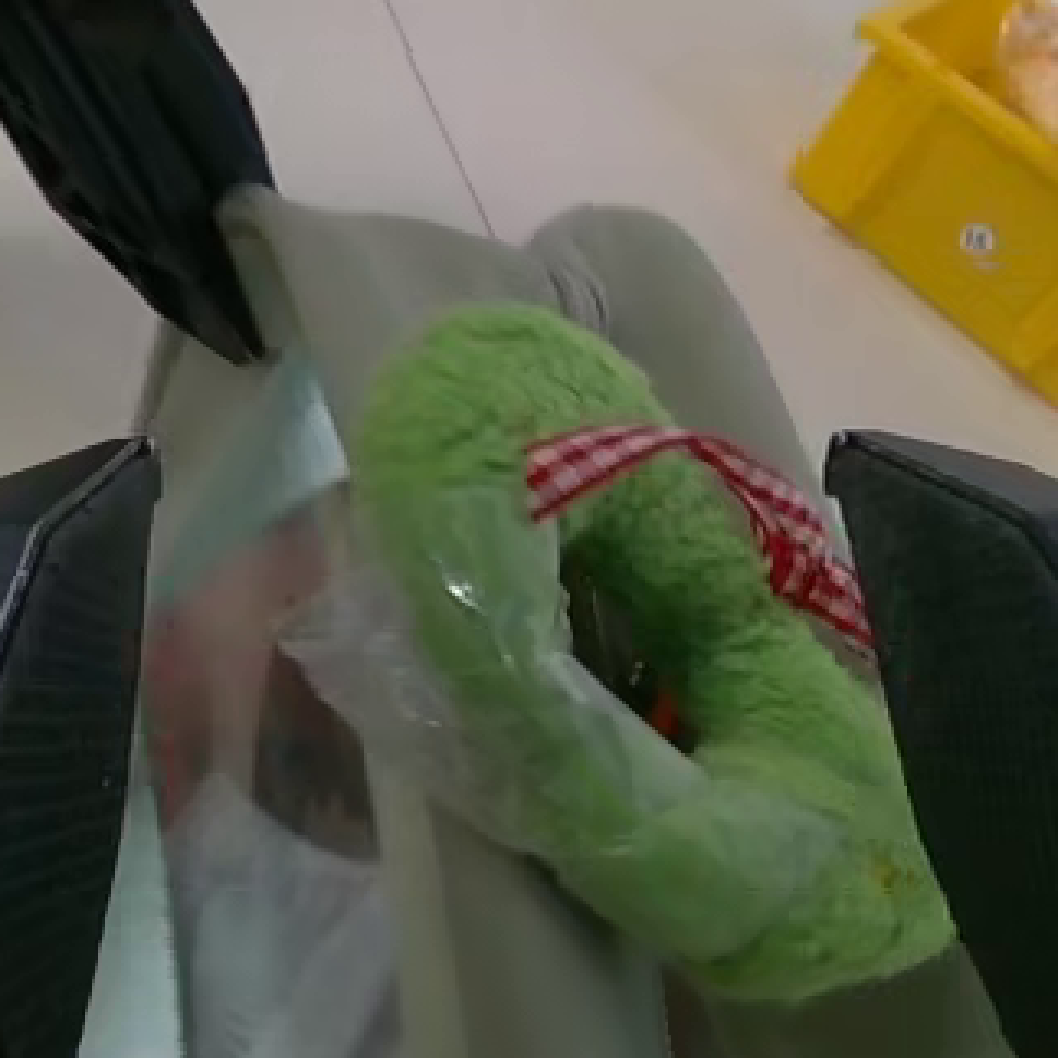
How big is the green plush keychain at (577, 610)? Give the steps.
True span ≈ 7.5 cm
Edges: (394, 358), (848, 984)
Span in pixels = √((848 - 394)² + (984 - 358)²) = 773 px
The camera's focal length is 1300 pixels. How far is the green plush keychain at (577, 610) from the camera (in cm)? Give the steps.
Depth = focal length · true span / span in pixels = 1300 · 7.5 / 773 = 12.6 cm
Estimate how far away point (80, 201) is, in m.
0.207
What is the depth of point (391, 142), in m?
0.459
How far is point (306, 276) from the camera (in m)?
0.176
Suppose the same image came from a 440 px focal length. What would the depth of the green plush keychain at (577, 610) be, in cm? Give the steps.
Depth = focal length · true span / span in pixels = 440 · 7.5 / 773 = 4.3 cm
